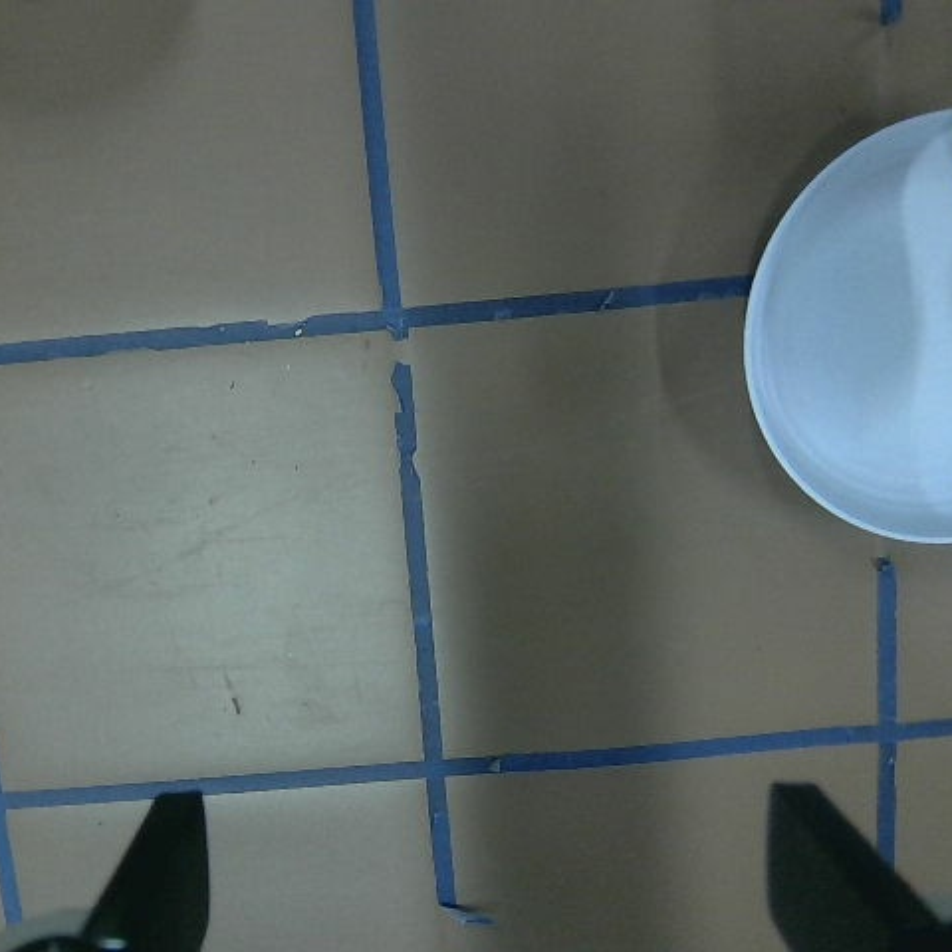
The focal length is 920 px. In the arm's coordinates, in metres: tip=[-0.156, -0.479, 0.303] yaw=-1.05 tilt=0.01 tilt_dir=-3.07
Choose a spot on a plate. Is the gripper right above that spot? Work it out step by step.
Plate: at (871, 296)
Going straight down, the gripper lands at: (440, 514)
Offset right in the image ≈ 0.210 m
Offset up in the image ≈ 0.104 m
Image right, in the arm's axes = (cos(yaw), sin(yaw)) = (cos(-1.05), sin(-1.05)) = (0.498, -0.867)
Image up, in the arm's axes = (-sin(yaw), cos(yaw)) = (0.867, 0.498)
Move = offset right × image right + offset up × image up = 0.210 × (0.498, -0.867) + 0.104 × (0.867, 0.498) = (0.195, -0.130) m
Target = tip + move = (-0.156, -0.479) + (0.195, -0.130) = (0.039, -0.609) m
Length of the move = √(0.195² + (-0.130)²) = 0.234 m
Lined up (within 0.02 m)? 0.234 ≥ 0.02, so no
